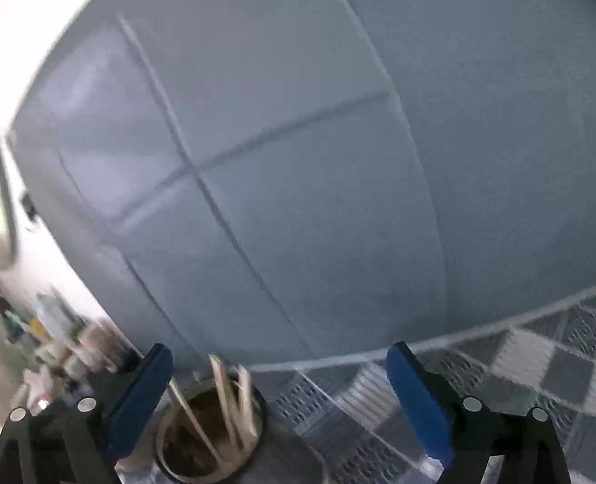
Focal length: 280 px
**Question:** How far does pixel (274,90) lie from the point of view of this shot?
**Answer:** Roughly 0.225 meters.

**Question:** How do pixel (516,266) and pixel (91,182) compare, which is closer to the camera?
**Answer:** Pixel (516,266).

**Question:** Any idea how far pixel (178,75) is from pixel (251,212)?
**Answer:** Roughly 0.168 meters.

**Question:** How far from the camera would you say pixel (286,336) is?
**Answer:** Roughly 0.376 meters.

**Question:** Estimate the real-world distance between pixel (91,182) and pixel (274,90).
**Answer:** Roughly 0.283 meters.

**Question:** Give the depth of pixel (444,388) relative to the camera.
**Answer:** Roughly 0.073 meters.

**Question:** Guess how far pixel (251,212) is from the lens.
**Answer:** Roughly 0.288 meters.

